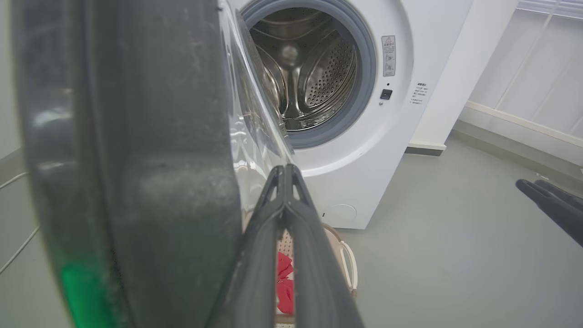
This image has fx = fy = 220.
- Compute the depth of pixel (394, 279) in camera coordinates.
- 65.7 cm
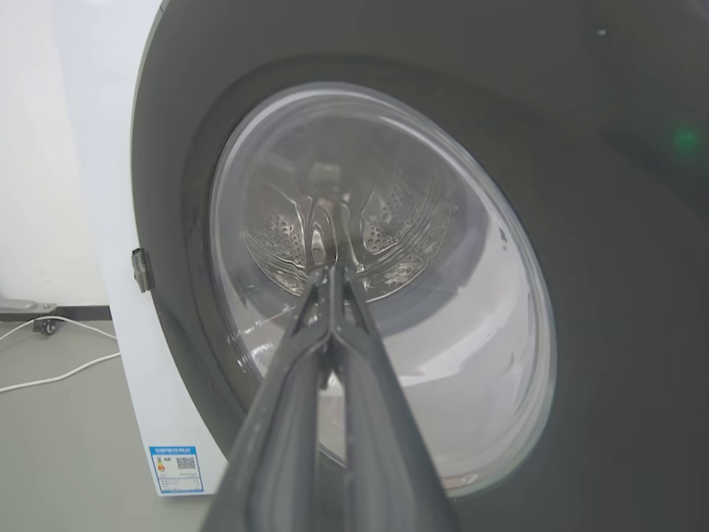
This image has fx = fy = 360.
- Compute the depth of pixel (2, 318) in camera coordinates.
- 100.9 cm
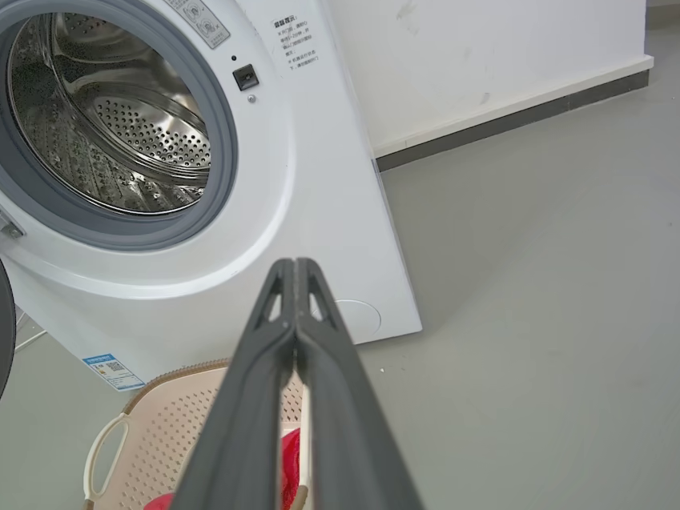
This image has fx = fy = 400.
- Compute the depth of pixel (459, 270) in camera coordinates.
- 78.6 cm
